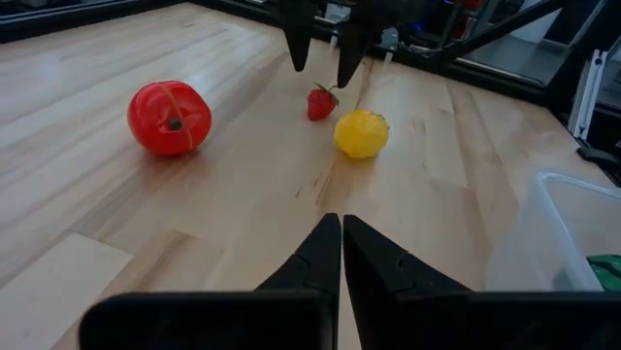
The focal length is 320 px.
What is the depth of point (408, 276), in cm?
6.4
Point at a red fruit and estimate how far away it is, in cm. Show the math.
Pixel: (322, 100)
Endpoints: (323, 87), (323, 119)
Size in pixels = 119 - 87 = 32 px
True size: about 3.5 cm
Depth = focal length * true size / size in pixels = 320 * 3.5 / 32 = 35.0 cm
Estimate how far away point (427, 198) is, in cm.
28.5
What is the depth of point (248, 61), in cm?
44.8
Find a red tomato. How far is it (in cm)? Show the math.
Pixel: (169, 113)
Endpoints: (142, 144), (195, 91)
Size in pixels = sqrt((195 - 142)^2 + (144 - 91)^2) = 75 px
True size: about 5.7 cm
Depth = focal length * true size / size in pixels = 320 * 5.7 / 75 = 24.3 cm
